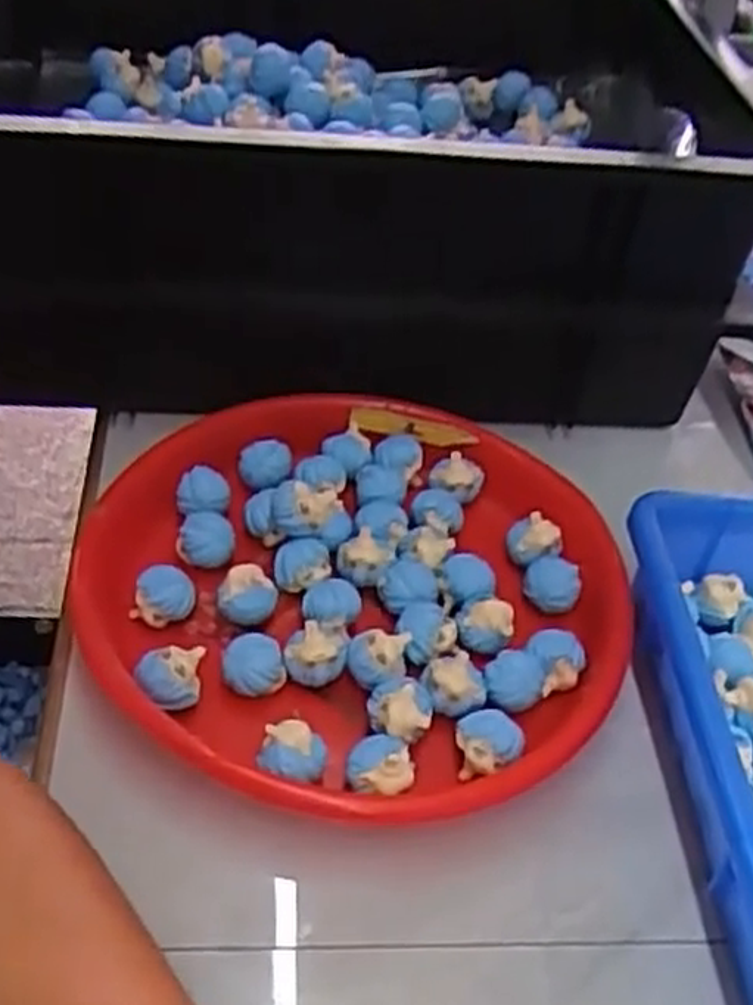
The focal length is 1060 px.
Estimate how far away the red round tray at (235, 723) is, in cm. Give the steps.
Opposite edges: (65, 611), (634, 611)
True size ~ 27.4 cm
Apparent size = 634 - 65 = 569 px
Distance from the camera = focal length * true size / apparent size = 1060 * 27.4 / 569 = 51.0 cm
